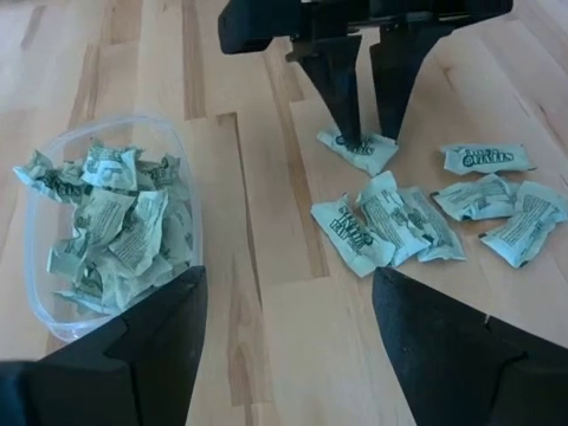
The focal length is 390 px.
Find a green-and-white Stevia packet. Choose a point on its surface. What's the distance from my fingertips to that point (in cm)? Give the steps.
Where the fingertips would meet: pixel (292, 285), depth ≈ 11.0 cm
Green-and-white Stevia packet: pixel (485, 159), depth ≈ 25.7 cm
Ahead = object depth - fingertip depth = 25.7 - 11.0 = 14.7 cm
Right of the fingertips ≈ 14.4 cm
Down from the fingertips ≈ -5.9 cm
Straight-line distance = sqrt(ahead^2 + right^2 + down^2) = sqrt(14.7^2 + 14.4^2 + (-5.9)^2) = 21.4 cm
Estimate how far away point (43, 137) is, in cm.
31.8
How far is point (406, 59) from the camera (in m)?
0.24
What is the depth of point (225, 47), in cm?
23.4
